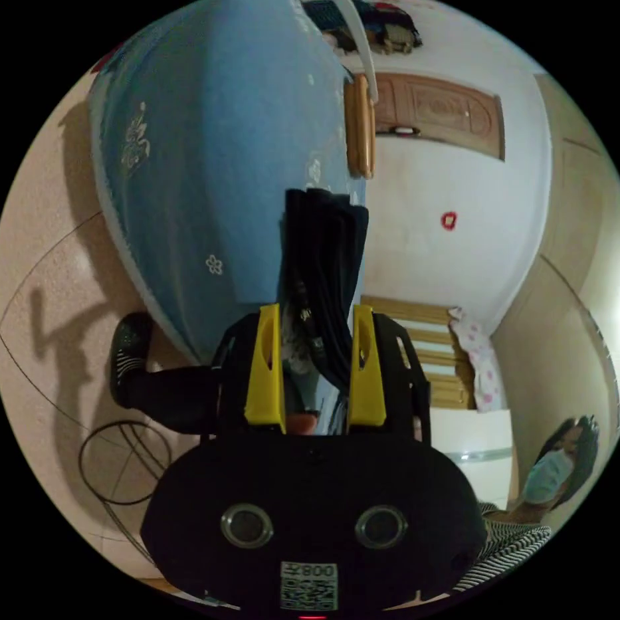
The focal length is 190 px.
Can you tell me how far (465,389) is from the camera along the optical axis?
132.9 centimetres

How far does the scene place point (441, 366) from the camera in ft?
5.142

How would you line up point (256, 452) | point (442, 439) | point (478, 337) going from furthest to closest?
point (478, 337)
point (442, 439)
point (256, 452)

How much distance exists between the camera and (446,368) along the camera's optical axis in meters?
1.533

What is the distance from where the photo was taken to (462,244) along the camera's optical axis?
4.494 feet

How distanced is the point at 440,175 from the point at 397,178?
394 mm

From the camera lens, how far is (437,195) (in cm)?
122.3

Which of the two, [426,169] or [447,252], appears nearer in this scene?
[426,169]

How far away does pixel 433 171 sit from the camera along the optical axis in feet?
3.596

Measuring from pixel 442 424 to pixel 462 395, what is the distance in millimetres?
361

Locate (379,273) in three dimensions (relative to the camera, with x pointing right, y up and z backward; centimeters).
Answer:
(81.7, 43.7, -209.5)

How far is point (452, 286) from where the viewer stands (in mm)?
1689

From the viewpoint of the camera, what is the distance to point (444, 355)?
1596mm

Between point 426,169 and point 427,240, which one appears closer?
point 426,169

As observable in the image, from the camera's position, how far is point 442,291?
1790 mm

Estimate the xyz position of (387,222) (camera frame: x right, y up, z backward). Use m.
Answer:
(0.769, 0.886, -1.661)

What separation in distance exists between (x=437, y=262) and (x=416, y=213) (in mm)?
560

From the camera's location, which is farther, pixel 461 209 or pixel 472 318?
pixel 472 318

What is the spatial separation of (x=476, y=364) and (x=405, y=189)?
1.794 meters

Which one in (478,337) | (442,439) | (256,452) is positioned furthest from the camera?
(478,337)

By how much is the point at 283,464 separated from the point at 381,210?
6.574ft

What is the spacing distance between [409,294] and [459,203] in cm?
117.6

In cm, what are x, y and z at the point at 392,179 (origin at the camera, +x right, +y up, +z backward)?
(73.6, 118.1, -134.5)
